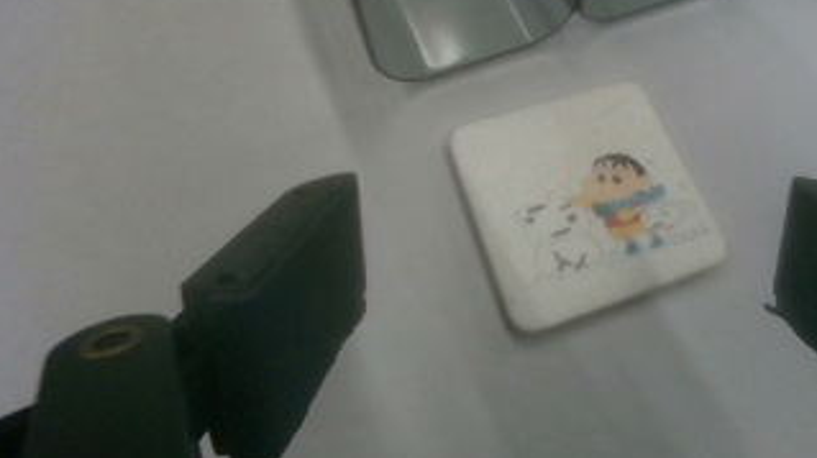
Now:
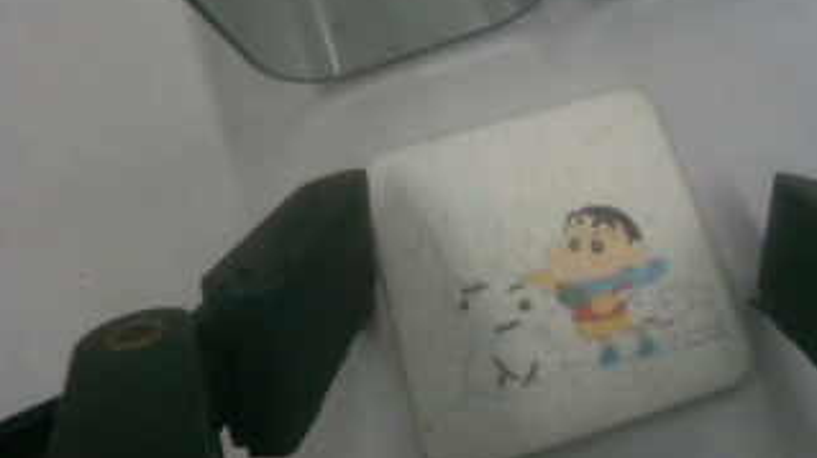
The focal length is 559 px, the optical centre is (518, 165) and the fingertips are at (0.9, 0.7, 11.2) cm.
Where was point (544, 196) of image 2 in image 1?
[578, 148]
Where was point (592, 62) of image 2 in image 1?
[600, 67]
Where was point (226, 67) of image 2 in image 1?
[339, 74]
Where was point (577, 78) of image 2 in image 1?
[590, 77]
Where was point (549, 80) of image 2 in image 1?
[570, 80]
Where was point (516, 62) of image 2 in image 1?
[546, 69]
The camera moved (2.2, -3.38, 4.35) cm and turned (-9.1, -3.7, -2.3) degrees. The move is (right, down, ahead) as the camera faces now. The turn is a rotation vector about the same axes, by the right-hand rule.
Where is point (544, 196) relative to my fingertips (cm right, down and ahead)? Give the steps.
Match in image 1: (578, 148)
Lens distortion: small
With the camera's turn undone = (578, 148) rotated by (9.1, 3.7, 2.3) degrees = (619, 61)
Disparity in y = 61 - 196 = -135 px
Pixels from centre = 61 - 165 = -104 px
Depth = (focal length * move down - pixels from centre * move ahead) / disparity = (559 * (-3.38) - (-104) * 4.35) / (-135) = (-1889.42 - (-452.4)) / (-135) = -1437.02 / (-135) = 10.6 cm
Right of the camera = (x - centre x) * depth / focal length = (544 - 518) * 10.6 / 559 = 0.5 cm
Down from the camera = (y - centre y) * depth / focal length = (196 - 165) * 10.6 / 559 = 0.6 cm
From the fingertips = (right, down, depth) - fingertips = (0.5, 0.6, 10.6) - (0.9, 0.7, 11.2) = (-0.4, -0.1, -0.6) cm
Is that point where the fingertips would close? yes
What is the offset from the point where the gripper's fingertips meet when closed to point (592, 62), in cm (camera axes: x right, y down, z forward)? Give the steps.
Match in image 1: (600, 67)
Lens distortion: small
With the camera's turn undone = (600, 67) rotated by (9.1, 3.7, 2.3) degrees = (648, -25)
Disparity in y = -25 - 62 = -87 px
Pixels from centre = -25 - 165 = -190 px
Depth = (focal length * move down - pixels from centre * move ahead) / disparity = (559 * (-3.38) - (-190) * 4.35) / (-87) = (-1889.42 - (-826.5)) / (-87) = -1062.92 / (-87) = 12.2 cm
Right of the camera = (x - centre x) * depth / focal length = (592 - 518) * 12.2 / 559 = 1.6 cm
Down from the camera = (y - centre y) * depth / focal length = (62 - 165) * 12.2 / 559 = -2.2 cm
From the fingertips = (right, down, depth) - fingertips = (1.6, -2.2, 12.2) - (0.9, 0.7, 11.2) = (0.7, -2.9, 1.0) cm
Is that point where the fingertips would close? no
